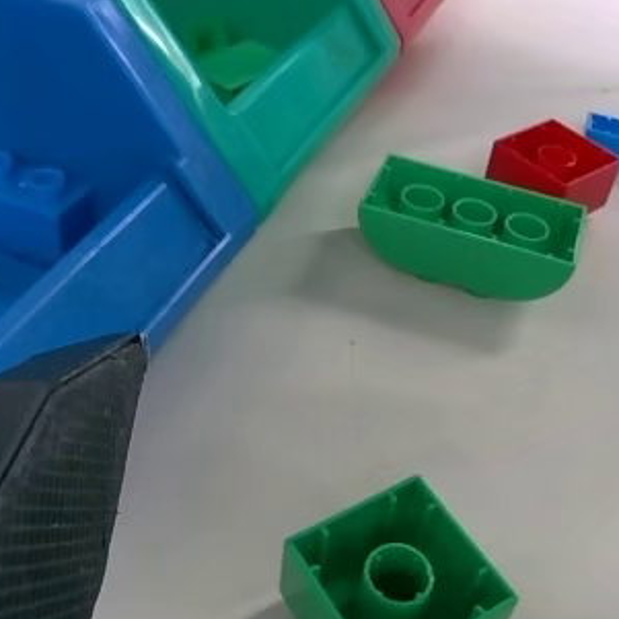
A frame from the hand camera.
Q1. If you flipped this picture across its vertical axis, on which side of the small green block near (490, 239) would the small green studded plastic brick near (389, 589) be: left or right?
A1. right

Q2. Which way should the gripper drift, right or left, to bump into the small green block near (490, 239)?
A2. right

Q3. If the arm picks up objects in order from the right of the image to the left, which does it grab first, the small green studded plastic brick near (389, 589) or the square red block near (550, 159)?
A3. the square red block

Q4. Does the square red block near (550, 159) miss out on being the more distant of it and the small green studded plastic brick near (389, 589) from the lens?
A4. no

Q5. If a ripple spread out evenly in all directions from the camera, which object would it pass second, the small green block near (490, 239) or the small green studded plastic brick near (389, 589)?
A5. the small green block

